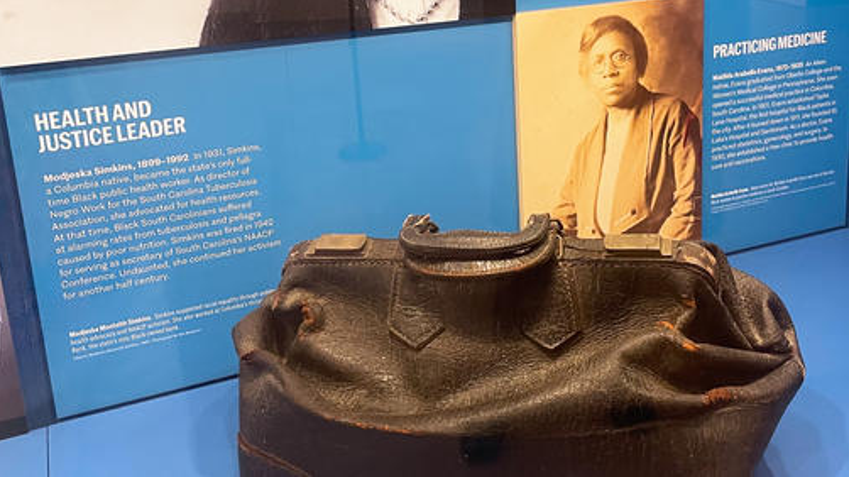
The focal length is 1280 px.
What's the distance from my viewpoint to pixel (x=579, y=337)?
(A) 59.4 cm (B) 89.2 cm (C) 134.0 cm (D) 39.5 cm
B
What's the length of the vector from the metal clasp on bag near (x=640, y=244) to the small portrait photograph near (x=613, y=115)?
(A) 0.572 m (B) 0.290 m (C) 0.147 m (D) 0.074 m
B
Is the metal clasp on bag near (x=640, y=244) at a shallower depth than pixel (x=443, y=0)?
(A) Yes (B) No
A
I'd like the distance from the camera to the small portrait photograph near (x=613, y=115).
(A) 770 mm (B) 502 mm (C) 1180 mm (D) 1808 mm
C
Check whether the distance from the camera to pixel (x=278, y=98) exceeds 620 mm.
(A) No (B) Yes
B
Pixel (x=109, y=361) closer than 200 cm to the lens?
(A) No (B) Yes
B
